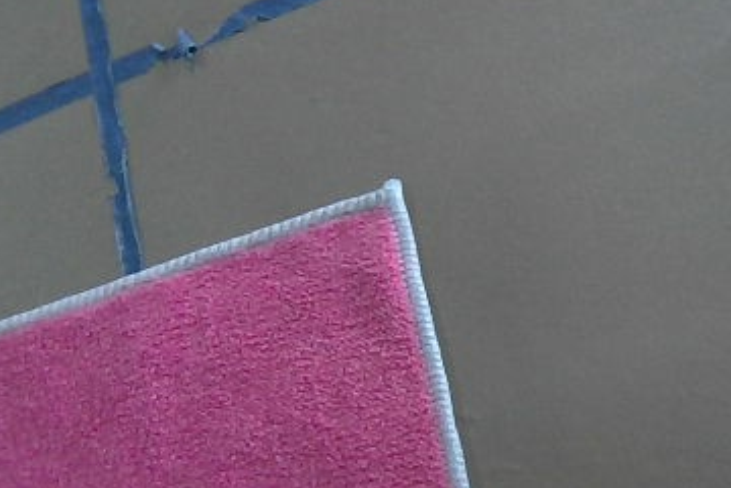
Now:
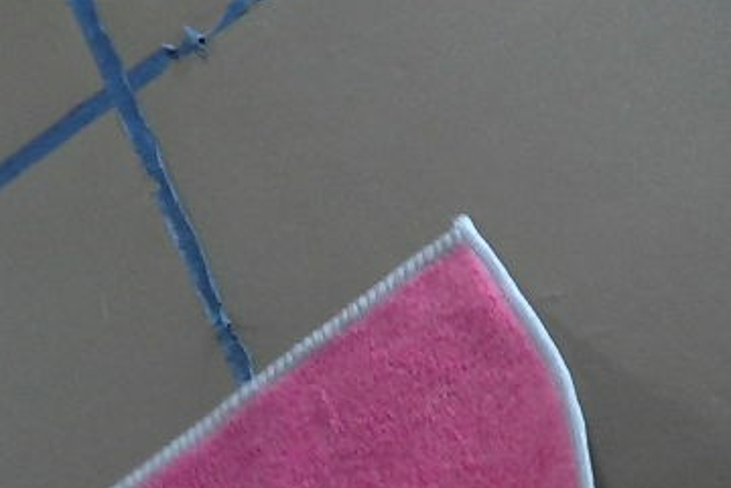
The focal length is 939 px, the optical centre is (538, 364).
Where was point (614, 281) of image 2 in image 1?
[534, 420]
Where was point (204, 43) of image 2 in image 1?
[193, 53]
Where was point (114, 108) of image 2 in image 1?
[92, 96]
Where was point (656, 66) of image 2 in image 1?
[633, 204]
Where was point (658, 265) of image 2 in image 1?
[582, 416]
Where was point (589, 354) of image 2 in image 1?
out of view
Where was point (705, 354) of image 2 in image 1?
out of view
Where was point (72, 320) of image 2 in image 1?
[3, 305]
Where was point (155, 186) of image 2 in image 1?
[113, 189]
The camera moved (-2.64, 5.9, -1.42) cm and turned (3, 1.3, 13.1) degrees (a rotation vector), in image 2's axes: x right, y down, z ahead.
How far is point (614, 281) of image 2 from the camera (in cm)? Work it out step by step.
In image 1: (534, 420)
Lens distortion: small
With the camera's turn undone = (534, 420) rotated by (-3, -1.3, -13.1) degrees = (531, 471)
Disparity in y = 471 - 281 = 190 px
Pixels from centre = 471 - 364 = 107 px
Depth = (focal length * move down - pixels from centre * move ahead) / disparity = (939 * 5.9 - 107 * (-1.42)) / 190 = (5540.1 - (-151.94)) / 190 = 5692.04 / 190 = 30.0 cm
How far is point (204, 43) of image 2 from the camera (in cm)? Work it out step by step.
In image 1: (193, 53)
Lens distortion: small
With the camera's turn undone = (193, 53) rotated by (-3, -1.3, -13.1) degrees = (118, 191)
Disparity in y = 191 - 43 = 148 px
Pixels from centre = 191 - 364 = -173 px
Depth = (focal length * move down - pixels from centre * move ahead) / disparity = (939 * 5.9 - (-173) * (-1.42)) / 148 = (5540.1 - 245.66) / 148 = 5294.44 / 148 = 35.8 cm
